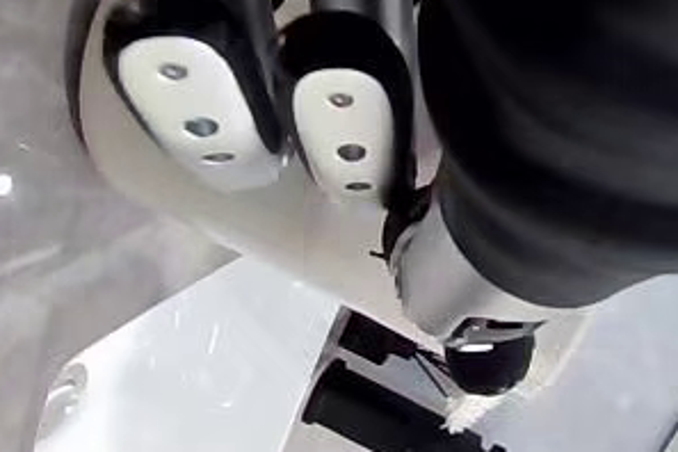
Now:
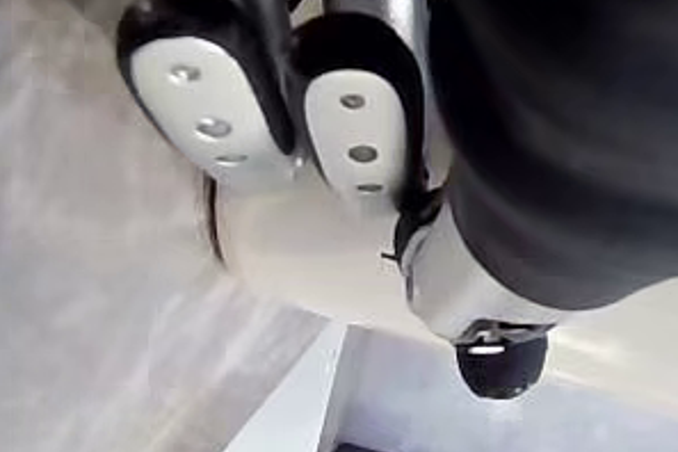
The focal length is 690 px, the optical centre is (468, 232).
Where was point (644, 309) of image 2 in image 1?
hidden
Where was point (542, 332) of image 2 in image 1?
on the gripper
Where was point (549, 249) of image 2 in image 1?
on the gripper
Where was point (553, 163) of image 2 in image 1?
on the gripper
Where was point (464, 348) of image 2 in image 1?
on the gripper
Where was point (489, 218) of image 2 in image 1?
on the gripper
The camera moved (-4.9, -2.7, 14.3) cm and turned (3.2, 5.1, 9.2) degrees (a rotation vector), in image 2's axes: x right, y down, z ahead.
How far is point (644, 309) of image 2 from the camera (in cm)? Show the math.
Match in image 1: hidden, so can't triangulate
Depth by eye ≈ 15.6 cm
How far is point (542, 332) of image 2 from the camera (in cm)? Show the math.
Match in image 1: it moves with the camera, so can't triangulate
Depth by eye ≈ 12.2 cm
